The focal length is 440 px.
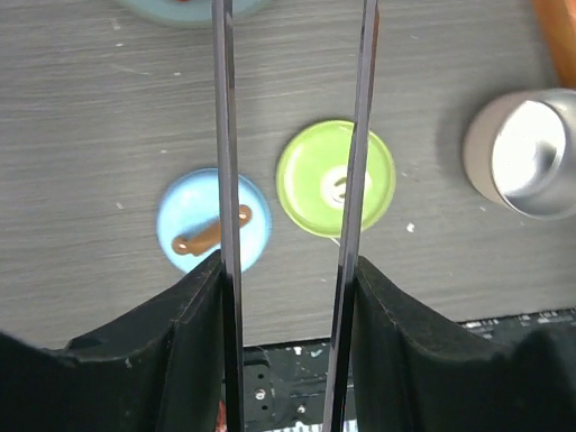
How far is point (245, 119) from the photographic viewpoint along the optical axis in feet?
1.375

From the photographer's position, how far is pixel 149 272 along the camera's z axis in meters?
0.449

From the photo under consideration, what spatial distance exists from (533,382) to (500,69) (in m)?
0.458

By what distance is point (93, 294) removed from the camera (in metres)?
0.450

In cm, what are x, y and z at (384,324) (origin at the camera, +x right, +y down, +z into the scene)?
(1.9, 2.1, 8.6)

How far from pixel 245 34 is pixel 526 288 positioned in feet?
1.325

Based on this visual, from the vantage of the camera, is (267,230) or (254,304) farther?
(254,304)

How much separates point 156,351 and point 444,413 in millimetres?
42

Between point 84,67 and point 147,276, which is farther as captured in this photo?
point 147,276

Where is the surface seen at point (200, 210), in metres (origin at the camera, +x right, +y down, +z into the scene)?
(-0.082, -0.005, 0.413)

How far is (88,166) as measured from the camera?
419 millimetres

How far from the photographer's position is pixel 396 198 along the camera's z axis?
0.451 meters

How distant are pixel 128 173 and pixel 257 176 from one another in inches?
4.87

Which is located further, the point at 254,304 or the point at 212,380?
the point at 254,304

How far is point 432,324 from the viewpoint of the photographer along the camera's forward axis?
0.086m

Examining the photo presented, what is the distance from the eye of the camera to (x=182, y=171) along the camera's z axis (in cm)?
42.7

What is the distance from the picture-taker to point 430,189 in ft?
1.480

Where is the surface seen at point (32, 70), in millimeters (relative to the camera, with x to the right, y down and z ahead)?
(-230, -131, 394)

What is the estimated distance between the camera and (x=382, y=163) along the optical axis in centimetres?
42.7

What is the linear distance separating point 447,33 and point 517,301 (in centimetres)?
30.1

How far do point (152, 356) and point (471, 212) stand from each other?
451mm

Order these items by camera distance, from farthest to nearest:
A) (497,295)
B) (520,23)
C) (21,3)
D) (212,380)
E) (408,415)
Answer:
(497,295), (520,23), (21,3), (212,380), (408,415)

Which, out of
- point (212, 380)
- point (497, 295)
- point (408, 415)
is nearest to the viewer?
point (408, 415)
